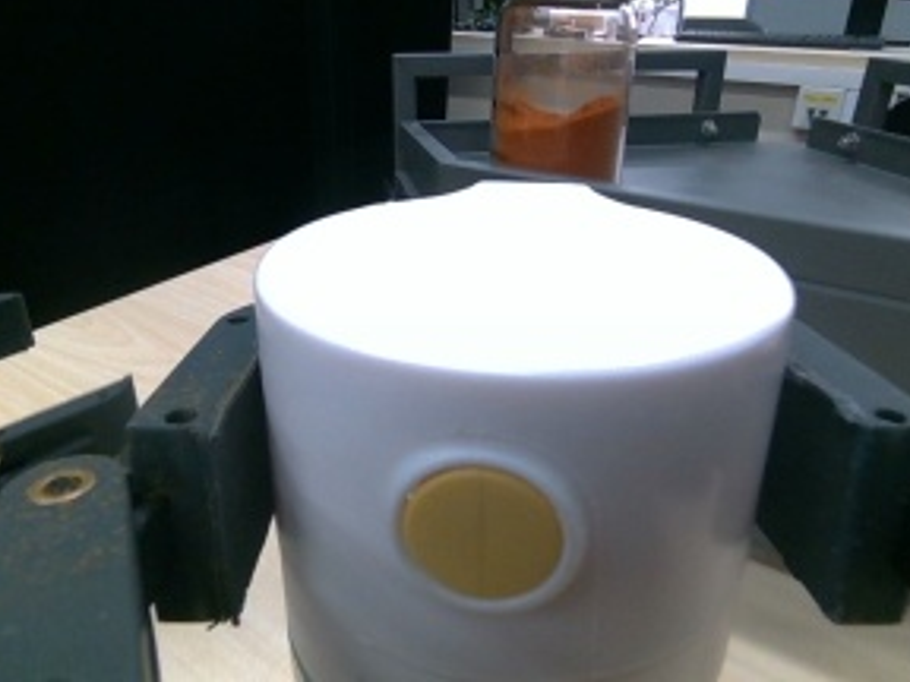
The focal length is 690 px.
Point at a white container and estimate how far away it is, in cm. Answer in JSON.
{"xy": [526, 333], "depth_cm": 6.6}
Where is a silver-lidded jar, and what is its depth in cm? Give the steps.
Location: (567, 33)
Edge pixels: (498, 50), (634, 63)
Span in pixels = √((634 - 498)² + (63 - 50)²) = 137 px
Physical span ≈ 5.4 cm
Distance from the camera = focal length · physical span / span in pixels = 690 · 5.4 / 137 = 27.2 cm
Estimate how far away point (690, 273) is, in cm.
7.9
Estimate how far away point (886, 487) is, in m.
0.074
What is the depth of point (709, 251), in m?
0.084
